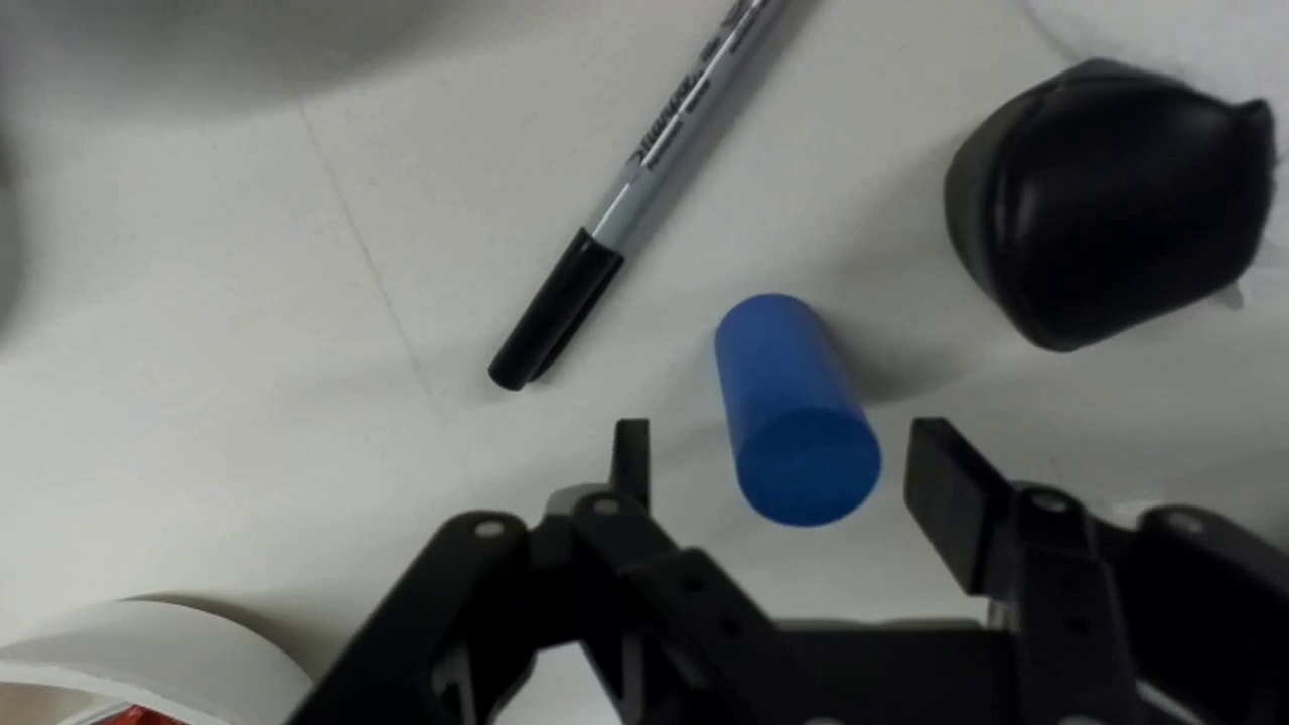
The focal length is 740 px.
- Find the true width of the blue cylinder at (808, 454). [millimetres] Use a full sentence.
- The breadth of the blue cylinder at (808, 454) is about 27 mm.
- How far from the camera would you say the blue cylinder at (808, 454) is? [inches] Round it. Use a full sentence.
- In camera coordinates, the blue cylinder at (808, 454) has a depth of 6 in.
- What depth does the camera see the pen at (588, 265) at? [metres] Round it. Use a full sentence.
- Seen from the camera, the pen at (588, 265) lies at a depth of 0.18 m.
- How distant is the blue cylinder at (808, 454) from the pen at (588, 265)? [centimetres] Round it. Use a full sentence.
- The actual distance between the pen at (588, 265) and the blue cylinder at (808, 454) is close to 7 cm.
